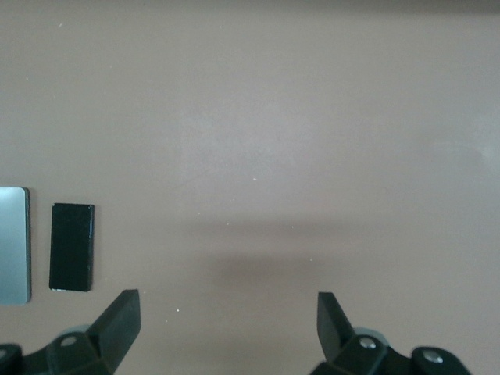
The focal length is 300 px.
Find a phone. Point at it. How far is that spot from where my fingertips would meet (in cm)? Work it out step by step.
Where the fingertips would meet: at (232, 298), depth ~ 16.4 cm
Phone: at (72, 237), depth ~ 53.9 cm
Ahead = object depth - fingertip depth = 53.9 - 16.4 = 37.5 cm
Right of the fingertips ~ -31.2 cm
Down from the fingertips ~ 2.9 cm
Straight-line distance = sqrt(ahead**2 + right**2 + down**2) = sqrt(37.5**2 + (-31.2)**2 + 2.9**2) = 48.9 cm
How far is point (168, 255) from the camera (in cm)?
54.7
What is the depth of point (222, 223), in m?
0.544
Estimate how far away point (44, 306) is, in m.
0.552
